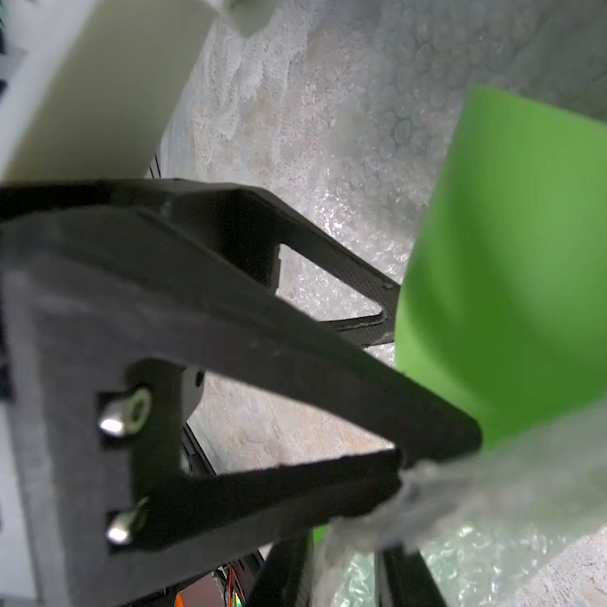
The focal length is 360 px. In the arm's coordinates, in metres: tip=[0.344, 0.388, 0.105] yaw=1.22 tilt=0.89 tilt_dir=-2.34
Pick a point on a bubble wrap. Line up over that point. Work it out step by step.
Bubble wrap: at (320, 109)
Going straight down, the gripper lands at: (504, 423)
Error right in the picture: about -0.114 m
Error up in the picture: about 0.150 m
Picture right, in the arm's axes = (cos(yaw), sin(yaw)) = (cos(1.22), sin(1.22)) = (0.344, 0.939)
Picture up, in the arm's axes = (-sin(yaw), cos(yaw)) = (-0.939, 0.344)
Move = error right * picture right + error up * picture up = -0.114 * (0.344, 0.939) + 0.150 * (-0.939, 0.344) = (-0.180, -0.055) m
New position = tip + move = (0.344, 0.388) + (-0.180, -0.055) = (0.164, 0.333) m
Length of the move = sqrt((-0.180)^2 + (-0.055)^2) = 0.188 m
Lined up before the move (within 0.02 m)? 0.188 >= 0.02, so no
